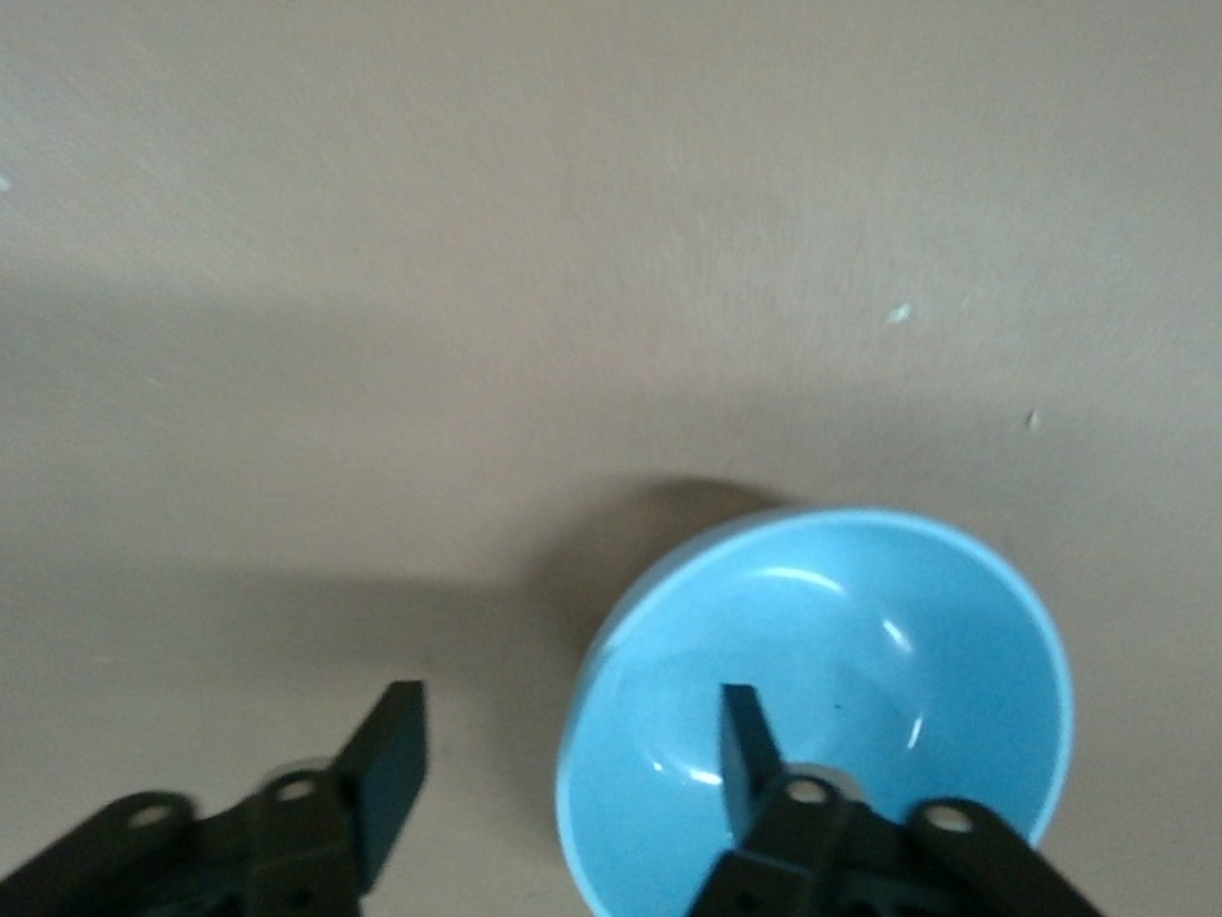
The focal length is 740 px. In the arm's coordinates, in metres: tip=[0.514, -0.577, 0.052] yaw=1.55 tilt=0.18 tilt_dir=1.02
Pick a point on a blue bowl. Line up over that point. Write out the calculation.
Blue bowl: at (898, 631)
Going straight down, the gripper lands at: (565, 718)
Gap right in the image ≈ 0.097 m
Gap up in the image ≈ 0.005 m
Image right, in the arm's axes = (cos(yaw), sin(yaw)) = (cos(1.55), sin(1.55)) = (0.021, 1.000)
Image up, in the arm's axes = (-sin(yaw), cos(yaw)) = (-1.000, 0.021)
Move = gap right * image right + gap up * image up = 0.097 * (0.021, 1.000) + 0.005 * (-1.000, 0.021) = (-0.003, 0.097) m
Goal = tip + move = (0.514, -0.577) + (-0.003, 0.097) = (0.511, -0.480) m
Distance to move = sqrt((-0.003)^2 + 0.097^2) = 0.097 m
Lined up before the move (within 0.02 m)? 0.097 >= 0.02, so no
